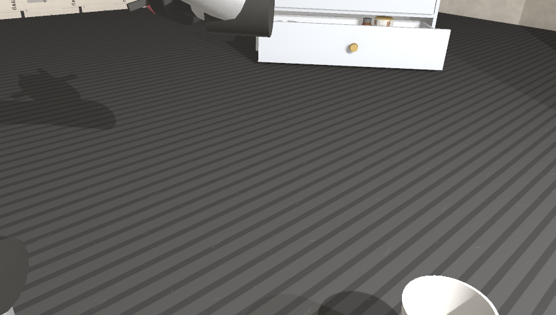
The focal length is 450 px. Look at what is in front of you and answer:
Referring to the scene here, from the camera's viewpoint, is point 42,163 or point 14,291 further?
point 42,163

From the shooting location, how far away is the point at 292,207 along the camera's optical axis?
0.721 m

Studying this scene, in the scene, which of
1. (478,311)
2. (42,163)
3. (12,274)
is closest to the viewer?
(12,274)

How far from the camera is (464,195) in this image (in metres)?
0.779

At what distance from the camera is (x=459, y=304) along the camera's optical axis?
44.8cm

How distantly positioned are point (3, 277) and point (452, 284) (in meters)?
0.406

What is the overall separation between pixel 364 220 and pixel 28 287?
468mm

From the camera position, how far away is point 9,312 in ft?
1.279

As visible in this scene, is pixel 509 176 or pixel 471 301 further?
pixel 509 176

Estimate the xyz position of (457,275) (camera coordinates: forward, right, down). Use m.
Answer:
(0.592, 0.238, 0.156)

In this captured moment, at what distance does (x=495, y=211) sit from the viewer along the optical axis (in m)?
0.736

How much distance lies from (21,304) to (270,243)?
313mm

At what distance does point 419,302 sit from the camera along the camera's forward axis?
456 millimetres

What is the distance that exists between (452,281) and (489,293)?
15.7 centimetres

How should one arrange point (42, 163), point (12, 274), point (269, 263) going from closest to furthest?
point (12, 274) < point (269, 263) < point (42, 163)

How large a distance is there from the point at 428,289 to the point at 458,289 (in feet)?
0.094

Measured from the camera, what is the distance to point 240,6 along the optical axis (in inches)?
18.26

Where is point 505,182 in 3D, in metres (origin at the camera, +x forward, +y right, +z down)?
(0.828, 0.421, 0.045)

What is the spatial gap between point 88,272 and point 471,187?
2.105 ft

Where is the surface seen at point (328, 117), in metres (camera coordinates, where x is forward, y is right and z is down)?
(1.079, 0.121, -0.097)

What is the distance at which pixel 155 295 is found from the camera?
0.536 metres

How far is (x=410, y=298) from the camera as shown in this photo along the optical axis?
443 mm

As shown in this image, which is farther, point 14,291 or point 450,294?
point 450,294
